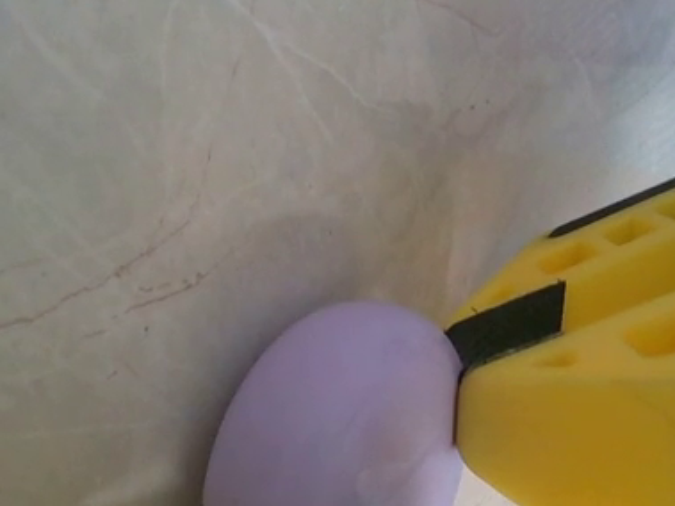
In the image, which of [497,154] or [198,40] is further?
[497,154]

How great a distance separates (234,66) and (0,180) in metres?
0.030

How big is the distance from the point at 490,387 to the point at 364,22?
0.054 metres

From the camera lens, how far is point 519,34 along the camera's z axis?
0.135 meters

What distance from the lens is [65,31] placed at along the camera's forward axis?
66 millimetres

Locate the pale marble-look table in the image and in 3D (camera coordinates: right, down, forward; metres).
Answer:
[52, 161], at (-0.027, -0.009, 0.067)

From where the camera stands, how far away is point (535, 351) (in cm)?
9.9

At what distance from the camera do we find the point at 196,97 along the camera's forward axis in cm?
7.9

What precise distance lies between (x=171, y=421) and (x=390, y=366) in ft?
0.097

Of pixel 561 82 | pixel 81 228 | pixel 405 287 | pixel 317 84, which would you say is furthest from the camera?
pixel 561 82

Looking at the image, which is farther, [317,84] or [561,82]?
[561,82]

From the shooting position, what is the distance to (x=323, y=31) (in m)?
0.093

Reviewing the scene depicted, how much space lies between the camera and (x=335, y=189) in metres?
0.101

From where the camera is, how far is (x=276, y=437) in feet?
0.275

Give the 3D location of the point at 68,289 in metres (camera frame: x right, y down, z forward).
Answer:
(-0.027, 0.004, 0.071)

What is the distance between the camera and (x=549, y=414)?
92 mm

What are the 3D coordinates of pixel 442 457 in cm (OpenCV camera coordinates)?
(1.6, 3.0, 10.1)

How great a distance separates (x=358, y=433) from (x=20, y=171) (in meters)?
0.049
